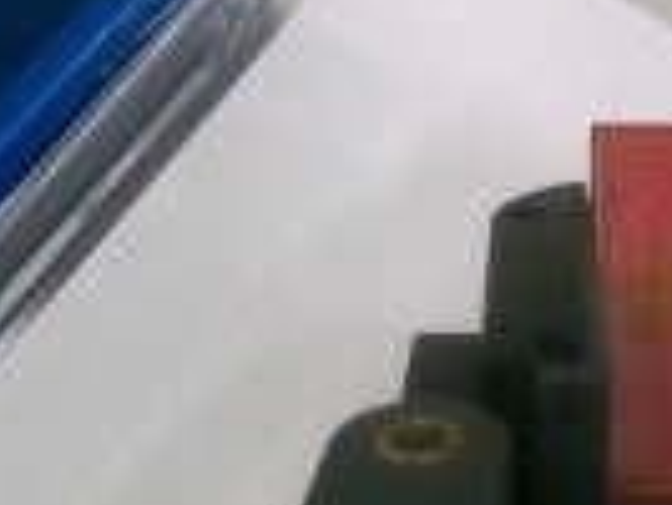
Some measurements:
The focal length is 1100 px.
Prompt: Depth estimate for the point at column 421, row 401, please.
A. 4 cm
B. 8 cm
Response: B

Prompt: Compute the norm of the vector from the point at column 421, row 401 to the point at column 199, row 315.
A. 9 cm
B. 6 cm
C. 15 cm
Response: B

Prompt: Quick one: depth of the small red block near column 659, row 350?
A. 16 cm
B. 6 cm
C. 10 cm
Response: C

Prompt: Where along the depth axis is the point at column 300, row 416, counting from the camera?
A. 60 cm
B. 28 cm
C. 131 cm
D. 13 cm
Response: D

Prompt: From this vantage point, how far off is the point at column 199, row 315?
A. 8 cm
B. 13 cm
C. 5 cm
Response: B

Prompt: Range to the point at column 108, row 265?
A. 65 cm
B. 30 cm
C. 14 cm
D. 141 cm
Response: C

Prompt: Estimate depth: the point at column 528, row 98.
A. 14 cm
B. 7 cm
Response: A

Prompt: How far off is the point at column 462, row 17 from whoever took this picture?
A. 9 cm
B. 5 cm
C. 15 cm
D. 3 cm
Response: C

